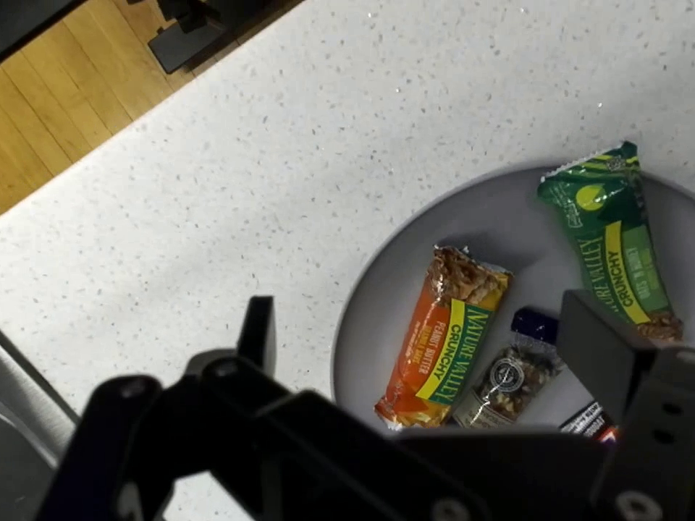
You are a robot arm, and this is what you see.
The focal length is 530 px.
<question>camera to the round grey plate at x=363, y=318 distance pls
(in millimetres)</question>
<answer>331 millimetres</answer>
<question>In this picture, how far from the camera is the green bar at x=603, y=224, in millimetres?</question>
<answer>287 millimetres</answer>
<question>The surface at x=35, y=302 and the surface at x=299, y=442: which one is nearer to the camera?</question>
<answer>the surface at x=299, y=442</answer>
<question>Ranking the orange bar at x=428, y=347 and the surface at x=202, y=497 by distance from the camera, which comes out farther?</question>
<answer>the surface at x=202, y=497</answer>
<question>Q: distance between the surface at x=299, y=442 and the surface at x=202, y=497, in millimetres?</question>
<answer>349 millimetres</answer>
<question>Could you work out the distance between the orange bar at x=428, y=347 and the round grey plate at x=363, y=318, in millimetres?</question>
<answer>43 millimetres</answer>
